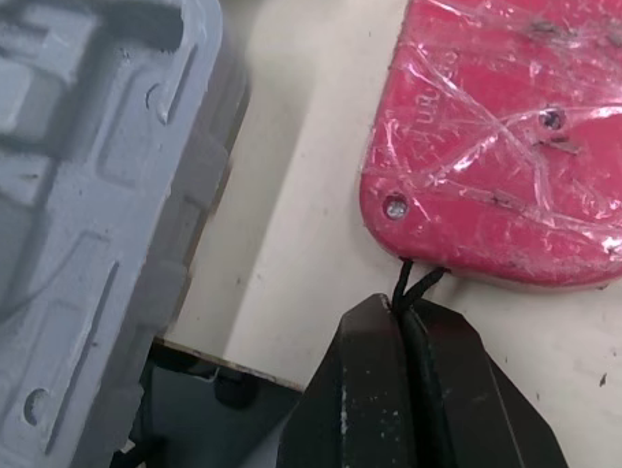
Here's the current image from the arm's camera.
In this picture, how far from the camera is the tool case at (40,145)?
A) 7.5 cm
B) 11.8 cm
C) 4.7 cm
B
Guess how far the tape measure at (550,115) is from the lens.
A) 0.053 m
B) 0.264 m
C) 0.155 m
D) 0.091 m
D
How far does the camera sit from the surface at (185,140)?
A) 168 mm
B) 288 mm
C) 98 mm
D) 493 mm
C
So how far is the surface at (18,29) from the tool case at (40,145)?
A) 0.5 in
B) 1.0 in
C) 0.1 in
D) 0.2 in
B
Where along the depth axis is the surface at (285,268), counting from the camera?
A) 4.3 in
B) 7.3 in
A
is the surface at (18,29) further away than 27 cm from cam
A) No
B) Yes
A
